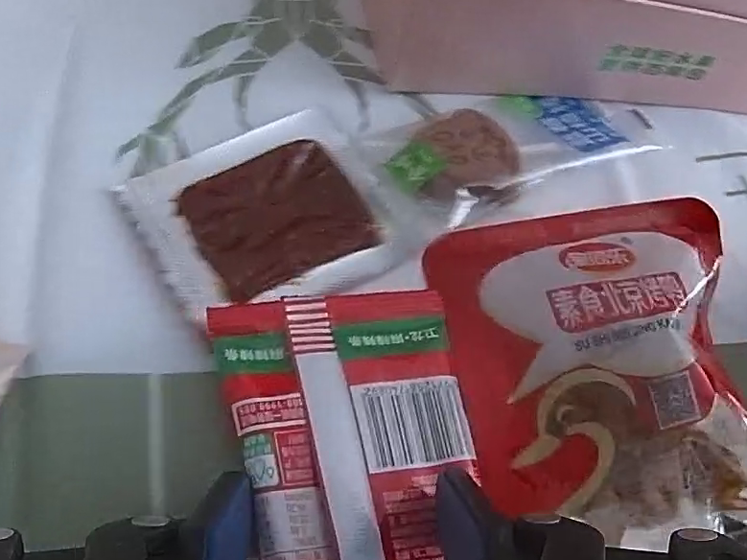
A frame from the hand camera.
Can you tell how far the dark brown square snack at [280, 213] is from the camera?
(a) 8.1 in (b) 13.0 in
a
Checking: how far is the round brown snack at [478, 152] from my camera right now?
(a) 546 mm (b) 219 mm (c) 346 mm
b
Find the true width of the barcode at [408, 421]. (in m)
0.026 m.
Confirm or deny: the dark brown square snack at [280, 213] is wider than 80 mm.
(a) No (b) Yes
a
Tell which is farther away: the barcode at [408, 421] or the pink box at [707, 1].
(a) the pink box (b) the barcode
a
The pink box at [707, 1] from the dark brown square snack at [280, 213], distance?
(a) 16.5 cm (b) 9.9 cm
a
